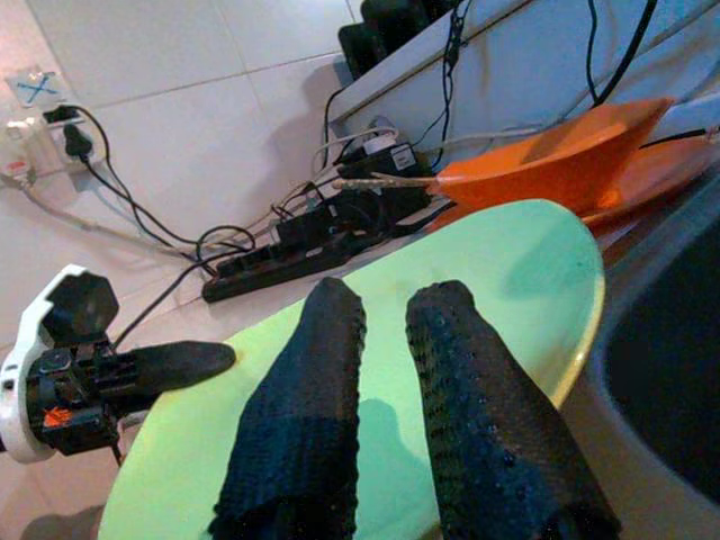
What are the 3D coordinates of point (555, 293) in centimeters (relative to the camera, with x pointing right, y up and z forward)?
(7.0, -1.0, 16.0)

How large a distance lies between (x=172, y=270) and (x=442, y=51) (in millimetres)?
563

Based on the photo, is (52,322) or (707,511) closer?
(707,511)

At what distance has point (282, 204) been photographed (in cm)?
88.4

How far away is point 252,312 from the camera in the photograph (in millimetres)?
528

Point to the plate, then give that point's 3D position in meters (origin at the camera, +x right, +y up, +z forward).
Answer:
(494,282), at (0.061, -0.008, 0.202)

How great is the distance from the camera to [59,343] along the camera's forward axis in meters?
0.280

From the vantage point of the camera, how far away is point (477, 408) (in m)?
0.063

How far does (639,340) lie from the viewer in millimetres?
204

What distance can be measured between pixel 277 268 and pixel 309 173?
0.368 m

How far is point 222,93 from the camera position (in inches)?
32.95

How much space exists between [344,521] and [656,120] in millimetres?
333

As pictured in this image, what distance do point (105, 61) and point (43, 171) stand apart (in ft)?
0.692

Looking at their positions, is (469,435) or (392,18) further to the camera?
(392,18)

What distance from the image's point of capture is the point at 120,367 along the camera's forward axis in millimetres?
265

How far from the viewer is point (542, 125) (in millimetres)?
549

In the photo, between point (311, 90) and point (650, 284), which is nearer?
point (650, 284)

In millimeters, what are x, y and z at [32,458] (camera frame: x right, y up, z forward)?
(-177, -105, 242)
